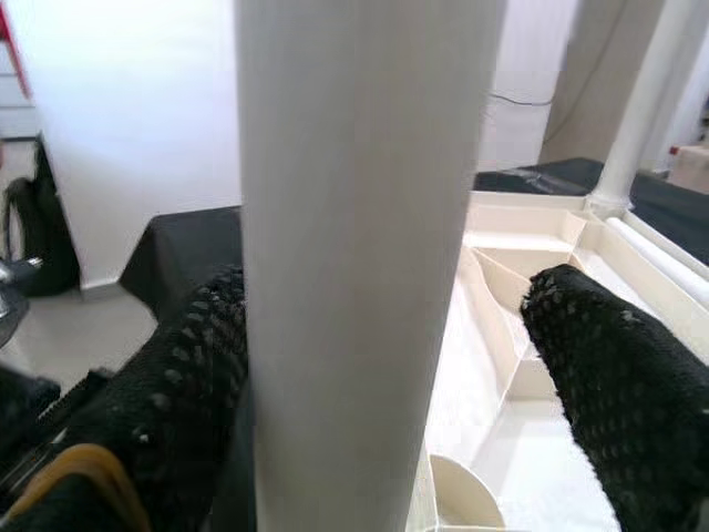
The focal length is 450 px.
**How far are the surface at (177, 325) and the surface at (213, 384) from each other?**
11 mm

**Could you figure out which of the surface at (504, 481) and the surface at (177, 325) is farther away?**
The surface at (504, 481)

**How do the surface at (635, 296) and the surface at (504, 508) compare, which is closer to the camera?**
The surface at (504, 508)

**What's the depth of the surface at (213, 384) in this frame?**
72 mm

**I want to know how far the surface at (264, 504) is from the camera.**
84 mm

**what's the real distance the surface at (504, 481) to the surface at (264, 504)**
195 mm

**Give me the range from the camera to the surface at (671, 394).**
61 mm

